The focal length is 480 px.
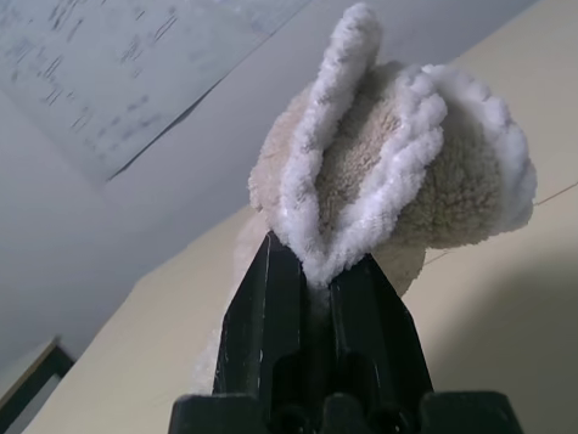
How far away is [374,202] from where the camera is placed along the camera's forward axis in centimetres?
10.7

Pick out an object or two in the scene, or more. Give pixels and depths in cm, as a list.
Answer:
- white-trimmed folds (387, 158): 11.0 cm

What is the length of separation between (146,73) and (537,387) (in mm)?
1259

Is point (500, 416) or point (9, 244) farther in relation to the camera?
point (9, 244)

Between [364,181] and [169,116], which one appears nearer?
[364,181]

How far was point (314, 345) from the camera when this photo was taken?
0.093m

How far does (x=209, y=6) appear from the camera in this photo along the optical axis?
3.856ft

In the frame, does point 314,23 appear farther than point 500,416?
Yes

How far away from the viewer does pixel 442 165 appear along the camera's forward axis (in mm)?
129

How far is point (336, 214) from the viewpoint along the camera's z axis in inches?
4.33

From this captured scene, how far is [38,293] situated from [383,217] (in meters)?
1.857

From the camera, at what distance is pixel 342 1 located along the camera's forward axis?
1.114 m

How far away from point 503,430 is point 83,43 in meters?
1.444

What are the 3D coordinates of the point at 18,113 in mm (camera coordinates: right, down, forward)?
(-828, -316, 1394)

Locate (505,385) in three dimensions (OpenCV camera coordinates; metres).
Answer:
(0.106, 0.083, 0.242)

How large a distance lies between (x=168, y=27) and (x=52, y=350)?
3.306ft

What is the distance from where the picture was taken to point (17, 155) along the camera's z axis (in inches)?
57.33

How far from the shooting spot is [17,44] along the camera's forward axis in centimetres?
130.3
